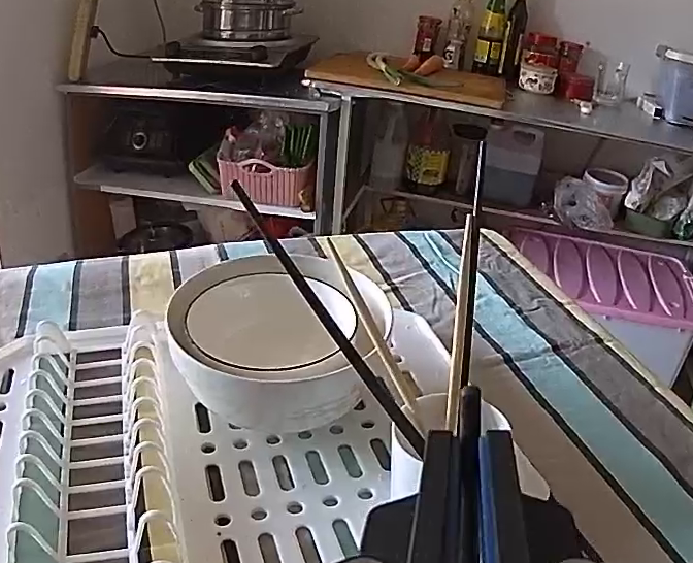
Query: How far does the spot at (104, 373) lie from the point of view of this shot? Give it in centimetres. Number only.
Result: 47.3
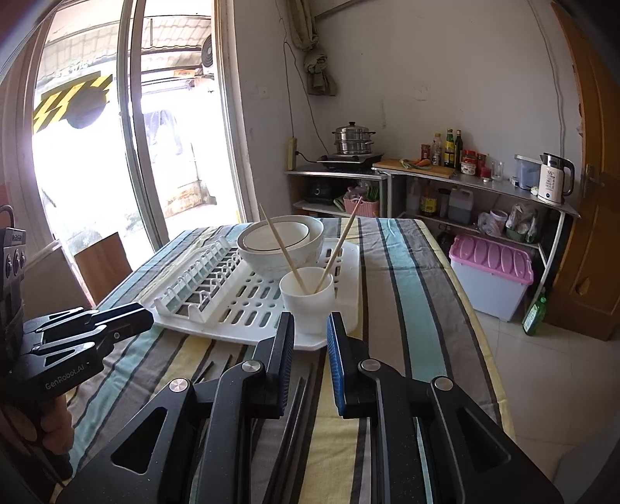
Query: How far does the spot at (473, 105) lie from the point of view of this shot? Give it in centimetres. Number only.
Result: 97.9
